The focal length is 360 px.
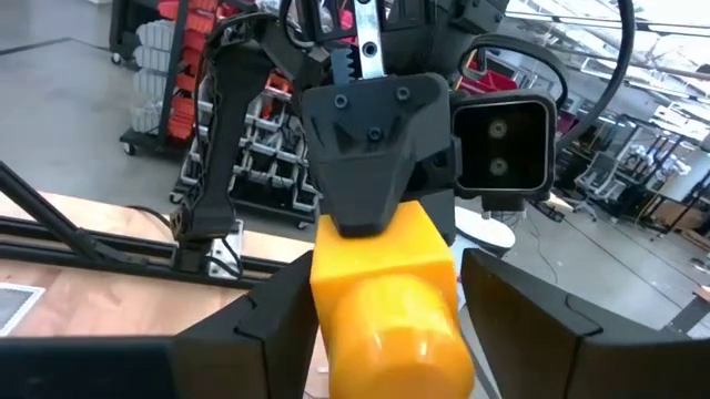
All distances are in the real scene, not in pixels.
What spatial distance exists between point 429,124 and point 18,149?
273.5cm

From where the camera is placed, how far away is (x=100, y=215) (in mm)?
663

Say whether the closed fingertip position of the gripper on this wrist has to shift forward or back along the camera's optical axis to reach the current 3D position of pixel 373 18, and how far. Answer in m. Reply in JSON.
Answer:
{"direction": "forward", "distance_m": 0.041}

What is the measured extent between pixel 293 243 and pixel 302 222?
5.213 feet

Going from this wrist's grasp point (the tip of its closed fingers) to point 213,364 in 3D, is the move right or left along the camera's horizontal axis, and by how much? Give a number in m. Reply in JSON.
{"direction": "left", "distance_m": 0.028}

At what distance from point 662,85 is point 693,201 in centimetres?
173.4

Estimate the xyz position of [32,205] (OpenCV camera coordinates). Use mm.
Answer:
(-453, 5, 493)

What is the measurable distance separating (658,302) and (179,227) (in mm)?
4701

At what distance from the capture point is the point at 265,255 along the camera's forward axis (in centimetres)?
73.9

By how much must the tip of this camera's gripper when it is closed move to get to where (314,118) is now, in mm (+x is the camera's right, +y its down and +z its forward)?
(-28, -52, 34)

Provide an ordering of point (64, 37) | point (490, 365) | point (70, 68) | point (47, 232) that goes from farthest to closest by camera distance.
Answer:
point (64, 37), point (70, 68), point (47, 232), point (490, 365)

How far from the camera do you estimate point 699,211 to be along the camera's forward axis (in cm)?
508.9

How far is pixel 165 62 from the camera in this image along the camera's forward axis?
2324 millimetres

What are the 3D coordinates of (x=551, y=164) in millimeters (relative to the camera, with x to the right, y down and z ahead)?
(94, -18, 171)

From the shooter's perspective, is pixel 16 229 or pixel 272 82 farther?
pixel 272 82

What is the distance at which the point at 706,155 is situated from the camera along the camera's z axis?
4.823 meters

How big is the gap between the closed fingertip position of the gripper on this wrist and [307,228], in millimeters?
2366

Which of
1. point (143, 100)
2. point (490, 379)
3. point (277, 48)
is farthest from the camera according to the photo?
point (143, 100)

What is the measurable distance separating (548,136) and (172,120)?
2.798 m

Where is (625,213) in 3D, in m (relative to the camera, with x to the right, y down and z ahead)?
(4.080, 0.177, 5.383)

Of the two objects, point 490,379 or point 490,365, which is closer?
point 490,365

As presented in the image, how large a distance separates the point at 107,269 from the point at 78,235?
7.0cm

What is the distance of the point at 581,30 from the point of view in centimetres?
463.4

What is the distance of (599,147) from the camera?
16.957 feet

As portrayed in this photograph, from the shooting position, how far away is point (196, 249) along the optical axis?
0.607 m

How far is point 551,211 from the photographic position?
2981mm
